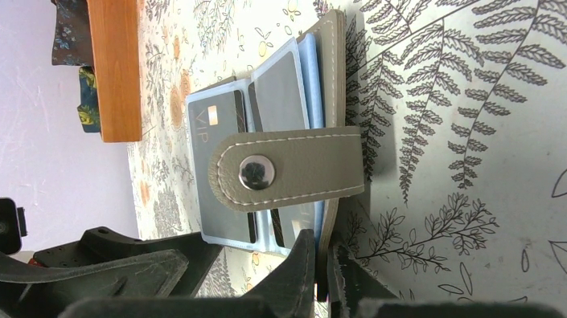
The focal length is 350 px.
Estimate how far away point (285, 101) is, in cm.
14.6
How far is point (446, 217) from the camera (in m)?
0.106
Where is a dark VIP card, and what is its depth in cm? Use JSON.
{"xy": [216, 112], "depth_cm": 19.9}
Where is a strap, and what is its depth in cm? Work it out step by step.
Location: (314, 156)
Endpoints: (208, 175), (362, 163)
Span in the image = √((362 − 208)² + (175 − 163)²) = 154 px
Physical span ≈ 4.8 cm
Distance from the camera = focal length × physical span ÷ span in the image = 350 × 4.8 ÷ 154 = 10.9 cm
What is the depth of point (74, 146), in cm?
62.3
